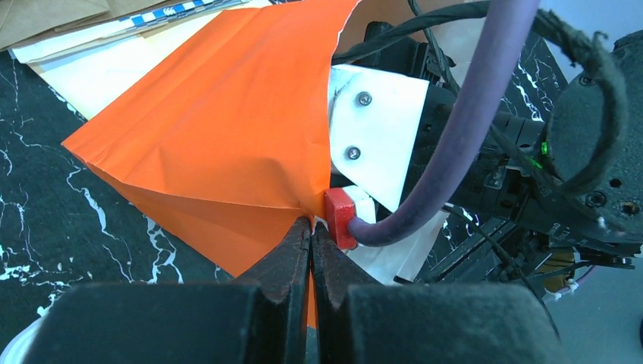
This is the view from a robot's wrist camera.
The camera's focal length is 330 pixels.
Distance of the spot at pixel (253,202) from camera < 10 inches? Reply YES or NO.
YES

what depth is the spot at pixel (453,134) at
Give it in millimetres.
Approximately 63 millimetres

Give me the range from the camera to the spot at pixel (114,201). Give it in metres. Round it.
Approximately 0.35 metres

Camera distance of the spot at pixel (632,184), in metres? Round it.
Approximately 0.09 metres

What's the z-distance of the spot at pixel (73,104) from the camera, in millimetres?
Approximately 349 millimetres

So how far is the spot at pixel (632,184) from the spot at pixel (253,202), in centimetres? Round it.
Approximately 12 centimetres

